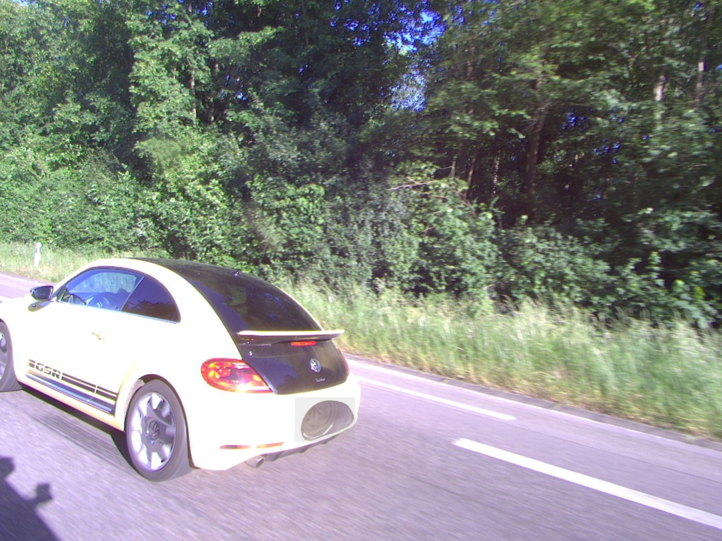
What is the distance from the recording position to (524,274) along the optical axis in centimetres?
1074

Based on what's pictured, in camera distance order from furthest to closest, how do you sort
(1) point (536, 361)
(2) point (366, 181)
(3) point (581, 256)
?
(2) point (366, 181) → (3) point (581, 256) → (1) point (536, 361)

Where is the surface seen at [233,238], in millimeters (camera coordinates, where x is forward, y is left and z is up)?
(14828, 4221, 1035)

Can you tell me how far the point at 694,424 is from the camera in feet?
20.2

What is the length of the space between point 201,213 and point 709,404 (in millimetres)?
15068

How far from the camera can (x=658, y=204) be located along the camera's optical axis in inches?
406

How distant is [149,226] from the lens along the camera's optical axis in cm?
1824

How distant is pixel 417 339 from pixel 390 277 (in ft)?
12.4

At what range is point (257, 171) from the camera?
14559mm

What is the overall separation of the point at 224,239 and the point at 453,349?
31.3 feet

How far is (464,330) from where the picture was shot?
29.2 feet

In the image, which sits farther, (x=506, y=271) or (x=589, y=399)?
(x=506, y=271)

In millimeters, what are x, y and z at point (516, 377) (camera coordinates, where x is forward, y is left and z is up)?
(7495, -2636, -1748)

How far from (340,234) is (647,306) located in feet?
25.4

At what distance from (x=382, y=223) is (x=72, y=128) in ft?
71.3

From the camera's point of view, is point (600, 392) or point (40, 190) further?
point (40, 190)

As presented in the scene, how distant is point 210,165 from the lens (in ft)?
55.0

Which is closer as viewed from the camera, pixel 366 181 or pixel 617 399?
pixel 617 399

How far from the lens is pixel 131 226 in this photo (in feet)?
62.3

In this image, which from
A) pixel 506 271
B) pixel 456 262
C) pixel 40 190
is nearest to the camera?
pixel 506 271

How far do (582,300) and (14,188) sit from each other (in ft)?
87.9

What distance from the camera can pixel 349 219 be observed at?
509 inches

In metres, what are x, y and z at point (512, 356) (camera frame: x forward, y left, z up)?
(7.77, -2.66, -1.46)
